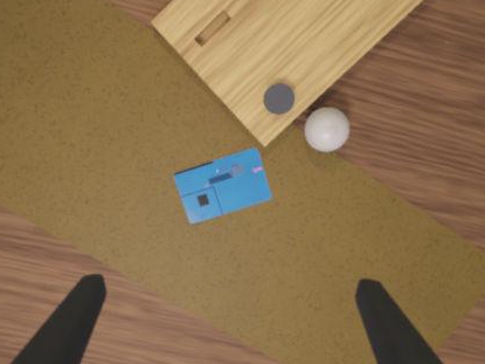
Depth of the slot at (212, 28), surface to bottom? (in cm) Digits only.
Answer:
1.0
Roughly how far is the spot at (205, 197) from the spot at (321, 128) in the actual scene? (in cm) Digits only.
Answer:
12.9
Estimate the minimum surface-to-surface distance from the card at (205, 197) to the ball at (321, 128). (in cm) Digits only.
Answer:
4.7
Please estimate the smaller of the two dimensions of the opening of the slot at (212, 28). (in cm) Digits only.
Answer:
1.0
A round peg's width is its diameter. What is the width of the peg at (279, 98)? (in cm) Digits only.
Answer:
2.7
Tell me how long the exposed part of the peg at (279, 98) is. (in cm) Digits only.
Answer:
0.8
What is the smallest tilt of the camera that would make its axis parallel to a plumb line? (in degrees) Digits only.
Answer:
11
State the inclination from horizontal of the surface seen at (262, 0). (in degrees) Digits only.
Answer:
0
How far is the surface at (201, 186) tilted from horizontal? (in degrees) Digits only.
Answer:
0
